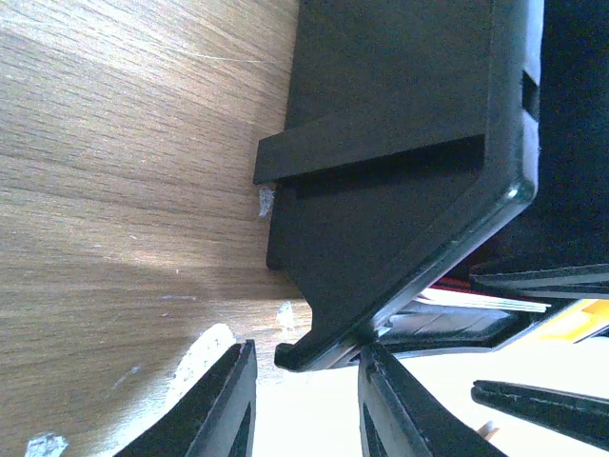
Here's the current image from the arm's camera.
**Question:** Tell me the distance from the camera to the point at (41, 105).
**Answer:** 8.2 cm

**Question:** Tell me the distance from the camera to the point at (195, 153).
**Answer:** 10.6 cm

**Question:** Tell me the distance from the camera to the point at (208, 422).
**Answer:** 6.1 cm

